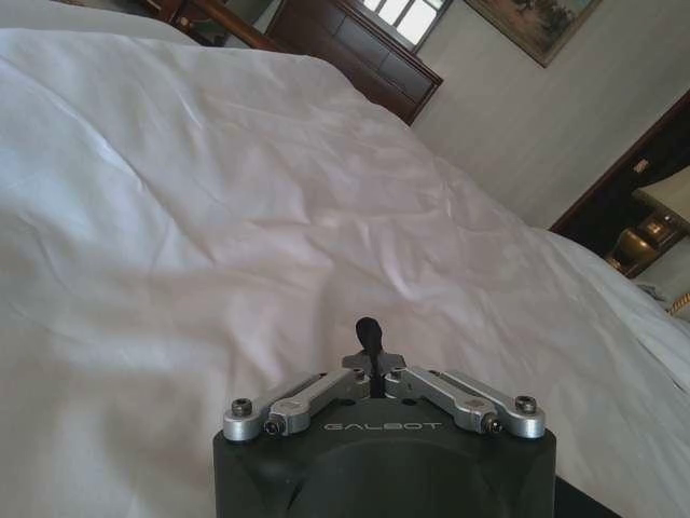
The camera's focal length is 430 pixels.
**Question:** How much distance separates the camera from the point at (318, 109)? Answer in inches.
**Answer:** 32 in.

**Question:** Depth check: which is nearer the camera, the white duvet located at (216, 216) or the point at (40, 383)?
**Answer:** The point at (40, 383) is in front.

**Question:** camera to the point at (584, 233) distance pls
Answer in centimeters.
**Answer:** Looks like 346 cm.

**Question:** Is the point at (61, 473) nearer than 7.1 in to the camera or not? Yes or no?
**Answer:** yes

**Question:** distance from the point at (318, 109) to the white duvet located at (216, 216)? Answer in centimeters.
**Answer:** About 59 cm.

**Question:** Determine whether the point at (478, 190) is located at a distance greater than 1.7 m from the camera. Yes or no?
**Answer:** no

